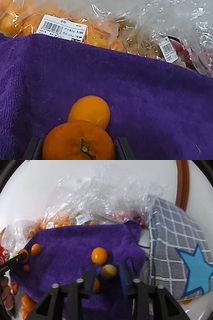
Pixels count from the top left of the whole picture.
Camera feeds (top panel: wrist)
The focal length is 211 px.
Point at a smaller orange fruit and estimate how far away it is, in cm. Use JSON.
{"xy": [89, 111], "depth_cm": 15.6}
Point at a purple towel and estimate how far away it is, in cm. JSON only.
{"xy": [149, 98], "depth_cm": 23.5}
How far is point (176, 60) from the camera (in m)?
0.290
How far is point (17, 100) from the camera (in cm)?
13.8
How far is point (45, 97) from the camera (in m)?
0.181
